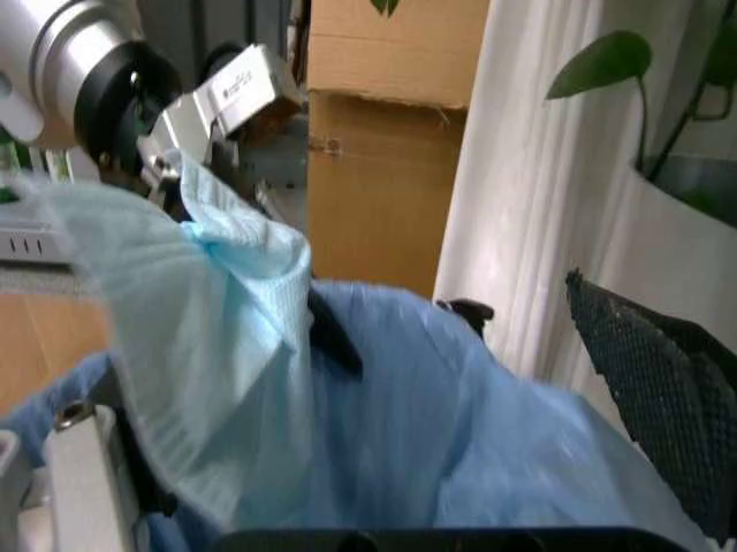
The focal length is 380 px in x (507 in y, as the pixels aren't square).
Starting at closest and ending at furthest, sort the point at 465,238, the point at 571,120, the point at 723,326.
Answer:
the point at 723,326, the point at 571,120, the point at 465,238

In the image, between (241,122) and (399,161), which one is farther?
(399,161)

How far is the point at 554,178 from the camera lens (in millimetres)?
522

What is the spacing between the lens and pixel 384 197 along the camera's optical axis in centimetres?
80.4

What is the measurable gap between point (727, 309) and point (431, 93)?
1.806 feet

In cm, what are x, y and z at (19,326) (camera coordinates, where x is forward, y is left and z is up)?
(81.2, 77.5, -7.9)

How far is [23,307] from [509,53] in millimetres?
1116

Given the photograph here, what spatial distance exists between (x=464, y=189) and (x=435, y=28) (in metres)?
0.24

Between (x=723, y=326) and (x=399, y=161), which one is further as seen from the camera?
(x=399, y=161)

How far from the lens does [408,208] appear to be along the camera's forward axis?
2.664 ft

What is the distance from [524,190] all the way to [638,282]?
1.003ft

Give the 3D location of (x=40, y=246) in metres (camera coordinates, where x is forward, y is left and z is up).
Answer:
(0.898, 0.803, 0.060)

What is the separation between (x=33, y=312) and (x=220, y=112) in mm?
943

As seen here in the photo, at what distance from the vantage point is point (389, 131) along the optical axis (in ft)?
2.48

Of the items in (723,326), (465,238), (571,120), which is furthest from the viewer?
(465,238)

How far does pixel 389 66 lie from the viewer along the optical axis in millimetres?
675

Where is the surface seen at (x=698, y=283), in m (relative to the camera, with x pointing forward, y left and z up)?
(0.220, -0.199, -0.002)

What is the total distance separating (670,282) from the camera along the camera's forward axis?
24.0cm

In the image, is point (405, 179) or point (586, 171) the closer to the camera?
point (586, 171)

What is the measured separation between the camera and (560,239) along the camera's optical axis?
1.770ft

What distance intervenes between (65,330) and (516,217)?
37.48 inches

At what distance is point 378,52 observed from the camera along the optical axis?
26.51 inches

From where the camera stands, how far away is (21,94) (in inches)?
9.47
